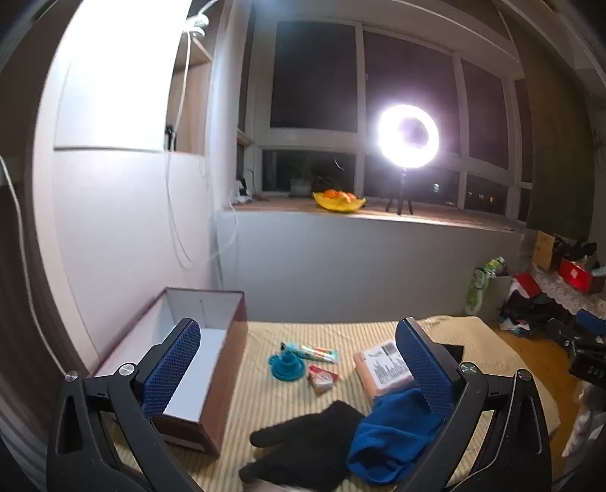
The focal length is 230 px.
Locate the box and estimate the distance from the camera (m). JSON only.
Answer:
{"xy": [211, 378], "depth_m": 0.237}

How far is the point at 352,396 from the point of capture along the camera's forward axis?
31.9 cm

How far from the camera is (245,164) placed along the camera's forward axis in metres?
1.39

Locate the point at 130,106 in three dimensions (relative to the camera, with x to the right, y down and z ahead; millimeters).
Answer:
(-311, -267, 280)

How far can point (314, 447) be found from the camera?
0.717ft

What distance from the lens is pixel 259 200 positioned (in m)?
1.13

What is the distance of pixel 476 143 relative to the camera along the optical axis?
133.0 centimetres

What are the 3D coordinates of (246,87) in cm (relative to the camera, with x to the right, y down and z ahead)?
(-34.1, -105.9, 120.8)

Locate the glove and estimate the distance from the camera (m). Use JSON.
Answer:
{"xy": [303, 436], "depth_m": 0.233}

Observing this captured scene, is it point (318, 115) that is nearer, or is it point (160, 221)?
point (160, 221)

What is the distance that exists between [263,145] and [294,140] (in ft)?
0.65

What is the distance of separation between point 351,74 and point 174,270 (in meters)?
1.60

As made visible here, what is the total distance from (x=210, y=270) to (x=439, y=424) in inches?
31.14

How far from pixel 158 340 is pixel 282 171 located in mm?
1295

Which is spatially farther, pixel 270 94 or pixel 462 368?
pixel 270 94

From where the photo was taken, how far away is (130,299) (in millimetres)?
350

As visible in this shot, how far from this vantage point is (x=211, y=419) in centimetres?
21.0

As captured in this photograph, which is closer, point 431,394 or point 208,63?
point 431,394

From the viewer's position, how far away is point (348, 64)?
47.40 inches
